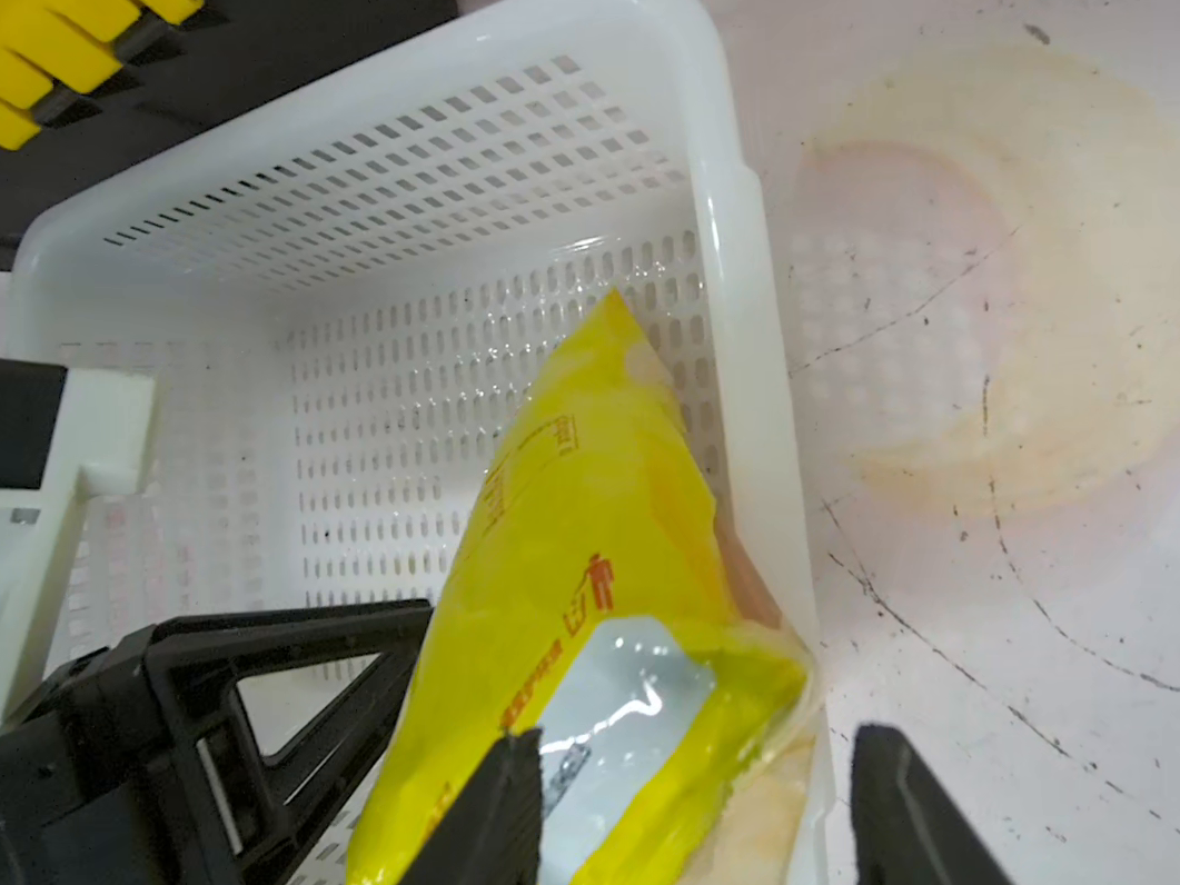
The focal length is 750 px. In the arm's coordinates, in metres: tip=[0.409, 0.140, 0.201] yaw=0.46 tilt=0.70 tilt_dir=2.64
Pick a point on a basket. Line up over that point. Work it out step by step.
Basket: at (347, 266)
Spot straight below the gripper: (776, 694)
Offset right in the picture: about -0.254 m
Offset up in the picture: about 0.110 m
Picture right, in the arm's axes = (cos(yaw), sin(yaw)) = (cos(0.46), sin(0.46)) = (0.896, 0.444)
Picture up, in the arm's axes = (-sin(yaw), cos(yaw)) = (-0.444, 0.896)
Move = offset right * picture right + offset up * picture up = -0.254 * (0.896, 0.444) + 0.110 * (-0.444, 0.896) = (-0.276, -0.014) m
Goal = tip + move = (0.409, 0.140) + (-0.276, -0.014) = (0.133, 0.126) m
Distance to move = sqrt((-0.276)^2 + (-0.014)^2) = 0.276 m
Lined up before moving (within 0.02 m)? 0.276 >= 0.02, so no
